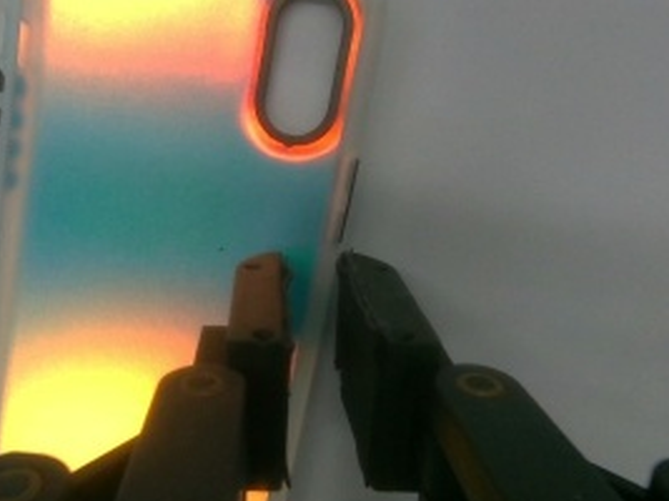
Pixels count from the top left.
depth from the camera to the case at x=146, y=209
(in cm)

11 centimeters

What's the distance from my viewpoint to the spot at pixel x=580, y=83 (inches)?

4 inches

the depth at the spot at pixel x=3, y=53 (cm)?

11 centimeters

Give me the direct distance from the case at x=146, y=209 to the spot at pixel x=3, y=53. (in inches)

2 inches

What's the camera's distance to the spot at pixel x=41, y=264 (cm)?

11 centimeters

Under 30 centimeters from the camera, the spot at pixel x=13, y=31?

yes

